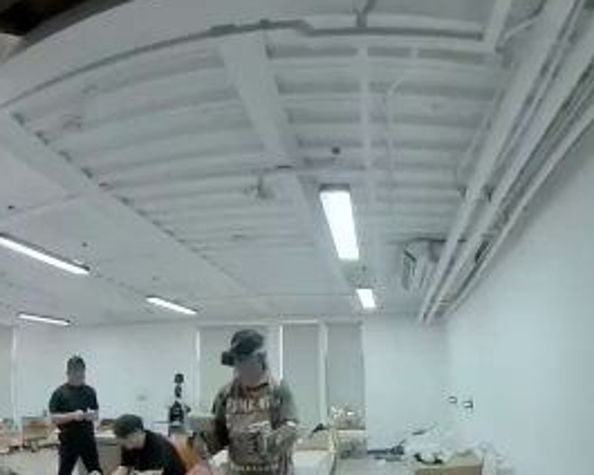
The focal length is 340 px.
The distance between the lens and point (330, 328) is 16.3 feet.
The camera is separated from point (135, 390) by 15.6 feet.
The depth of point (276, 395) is 6.1 feet.
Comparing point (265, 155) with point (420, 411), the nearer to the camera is point (265, 155).
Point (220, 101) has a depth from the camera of 6.8 feet.
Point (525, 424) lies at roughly 5.8 feet from the camera.
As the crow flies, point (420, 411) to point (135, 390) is 13.4 feet.
